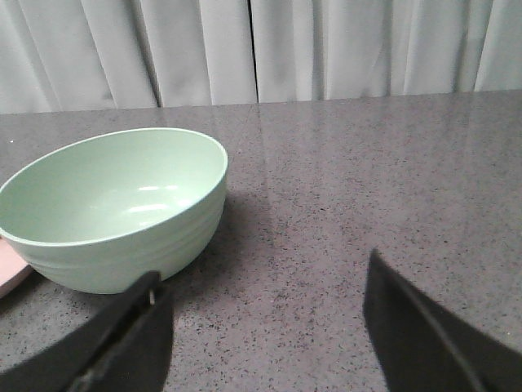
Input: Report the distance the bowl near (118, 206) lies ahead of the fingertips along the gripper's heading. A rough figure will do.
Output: 309 mm
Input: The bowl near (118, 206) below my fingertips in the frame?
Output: no
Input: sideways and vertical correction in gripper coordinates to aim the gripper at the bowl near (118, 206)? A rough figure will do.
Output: 159 mm to the left, 105 mm down
